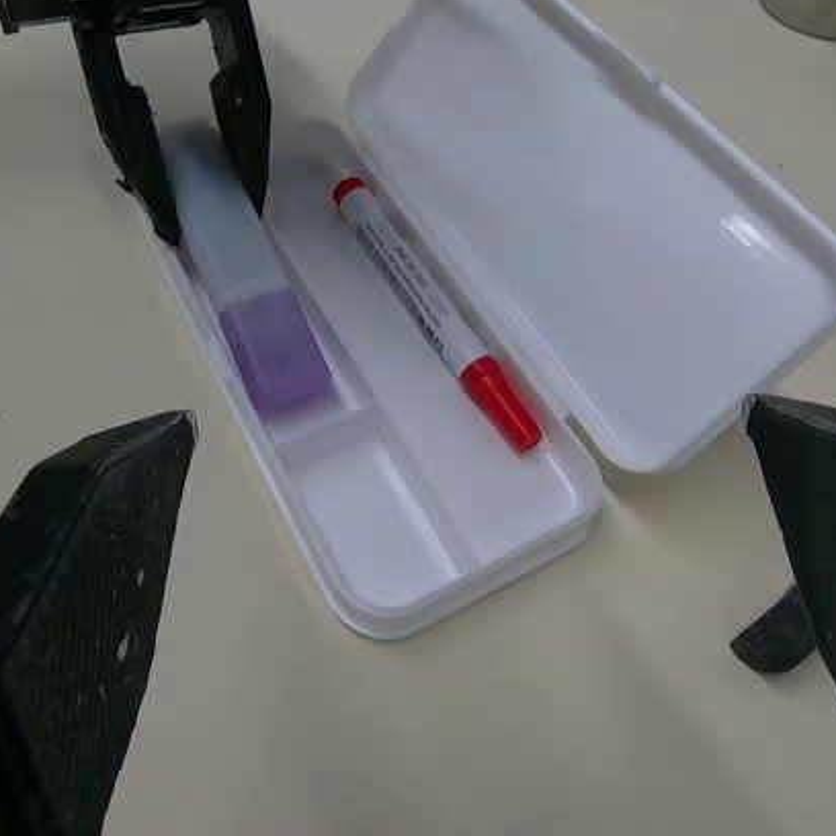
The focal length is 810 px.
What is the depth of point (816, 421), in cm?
8.9
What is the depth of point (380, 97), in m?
0.323
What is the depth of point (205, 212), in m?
0.284
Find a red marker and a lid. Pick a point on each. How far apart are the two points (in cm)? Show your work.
Red marker: at (484, 384), depth ≈ 25.9 cm
Lid: at (654, 281), depth ≈ 24.1 cm
Gap across the image ≈ 5.8 cm
Depth gap = 25.9 − 24.1 = 1.8 cm
Total distance = √(gap across the image² + depth gap²) = √(5.8² + 1.8²) = 6.1 cm
